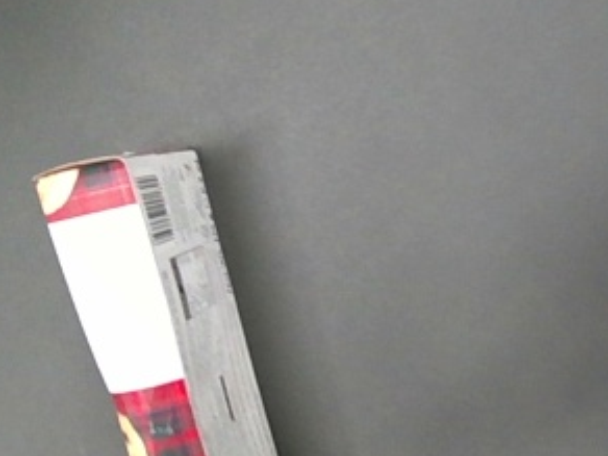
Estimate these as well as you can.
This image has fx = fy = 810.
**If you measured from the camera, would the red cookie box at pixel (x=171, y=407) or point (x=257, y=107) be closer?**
The red cookie box at pixel (x=171, y=407)

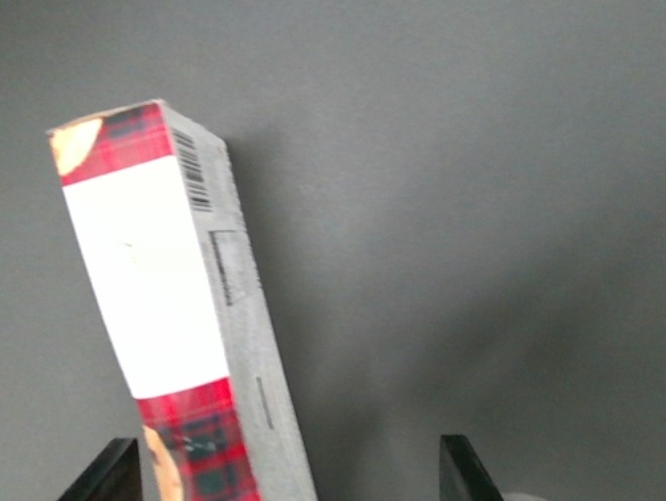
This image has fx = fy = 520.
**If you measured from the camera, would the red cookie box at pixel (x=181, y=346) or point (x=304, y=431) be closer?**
The red cookie box at pixel (x=181, y=346)

